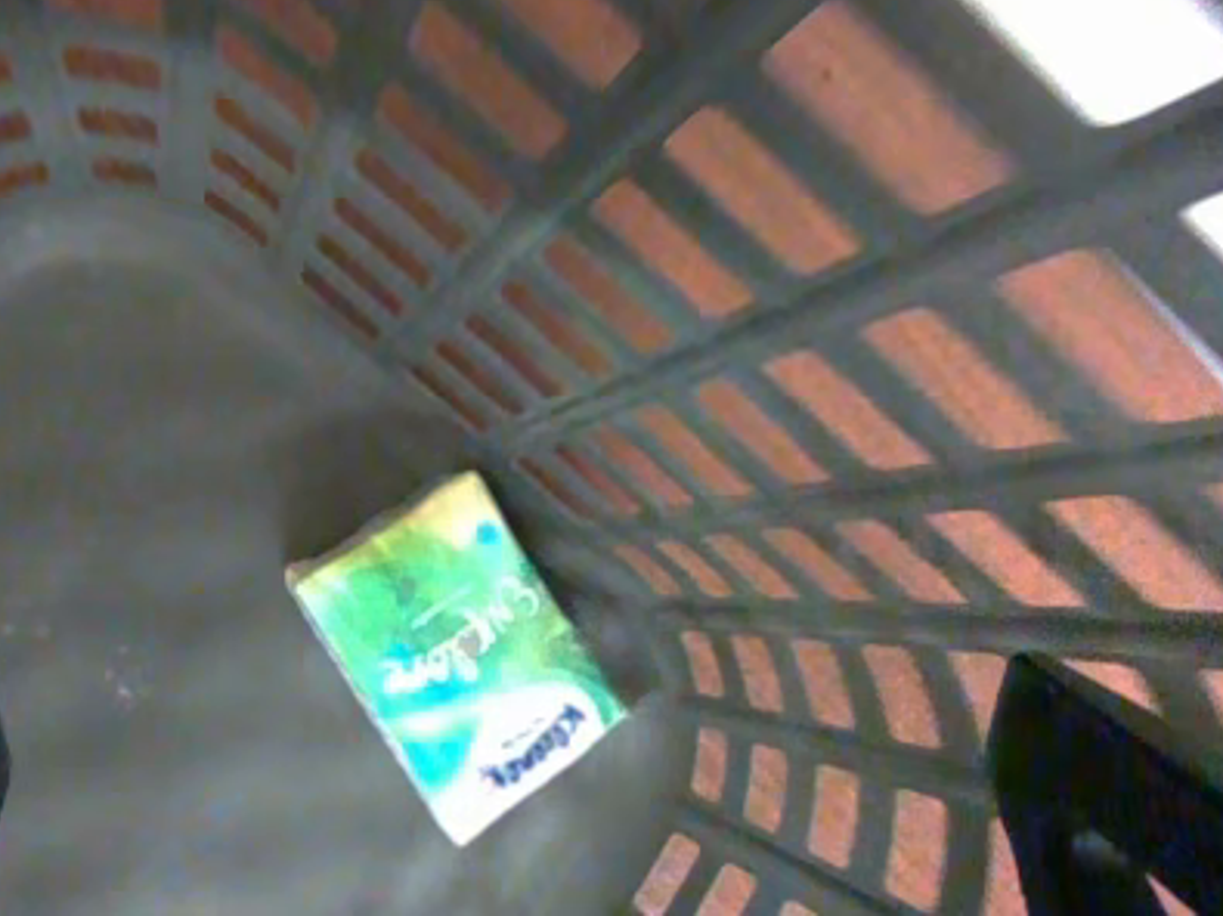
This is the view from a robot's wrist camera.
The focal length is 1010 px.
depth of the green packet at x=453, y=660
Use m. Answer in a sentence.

Seen from the camera, the green packet at x=453, y=660 lies at a depth of 0.242 m.

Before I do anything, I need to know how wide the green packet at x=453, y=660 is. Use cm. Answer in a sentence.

Measured across, the green packet at x=453, y=660 comes to 5.2 cm.

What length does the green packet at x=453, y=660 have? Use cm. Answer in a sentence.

Judging from the image, the green packet at x=453, y=660 is about 7.6 cm long.

